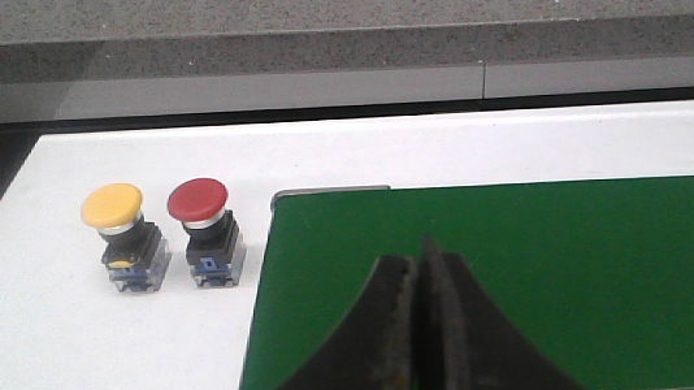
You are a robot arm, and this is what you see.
For a narrow frame that holds only half the photo, left or right, which half should go in so the yellow button seen at (x=113, y=204) is included? Answer in JSON.
Answer:
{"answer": "left"}
If this photo were placed immediately to the left of another photo, would the yellow button seen at (x=113, y=204) be closer to the join than to this photo's outer edge? Answer in JSON.
Answer:
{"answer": "no"}
